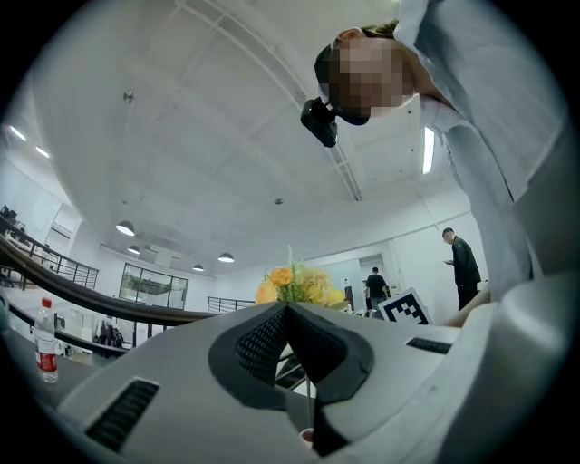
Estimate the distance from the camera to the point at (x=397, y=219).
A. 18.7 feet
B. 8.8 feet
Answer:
B.
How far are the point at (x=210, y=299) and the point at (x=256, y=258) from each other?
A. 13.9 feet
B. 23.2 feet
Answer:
A.
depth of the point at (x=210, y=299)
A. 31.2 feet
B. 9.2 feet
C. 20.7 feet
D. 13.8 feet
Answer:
C.
